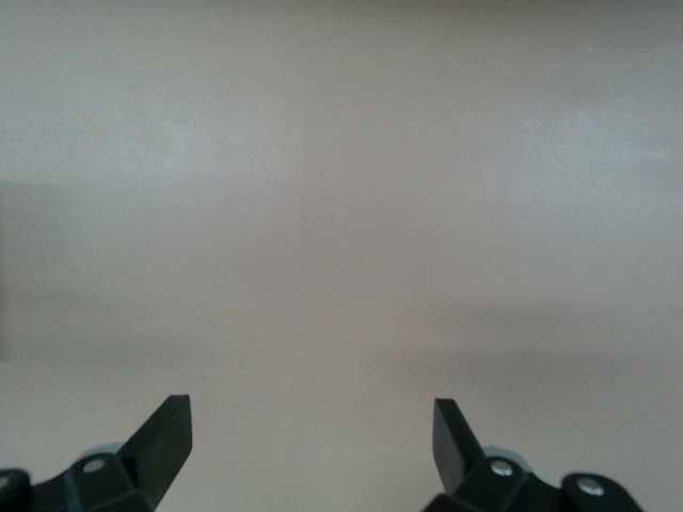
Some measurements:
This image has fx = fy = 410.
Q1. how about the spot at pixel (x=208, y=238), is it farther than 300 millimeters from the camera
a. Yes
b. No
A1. a.

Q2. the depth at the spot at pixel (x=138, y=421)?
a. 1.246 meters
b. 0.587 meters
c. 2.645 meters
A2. b.

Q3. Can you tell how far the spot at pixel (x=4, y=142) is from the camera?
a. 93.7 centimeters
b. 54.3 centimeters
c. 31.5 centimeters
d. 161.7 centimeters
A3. b.

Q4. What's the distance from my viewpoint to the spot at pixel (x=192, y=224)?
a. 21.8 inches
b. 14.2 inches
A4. a.

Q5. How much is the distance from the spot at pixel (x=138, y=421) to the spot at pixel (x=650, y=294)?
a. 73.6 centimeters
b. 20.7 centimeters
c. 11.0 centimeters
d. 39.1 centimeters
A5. a.

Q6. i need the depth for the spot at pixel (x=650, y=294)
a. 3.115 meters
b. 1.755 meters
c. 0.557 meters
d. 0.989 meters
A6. c.

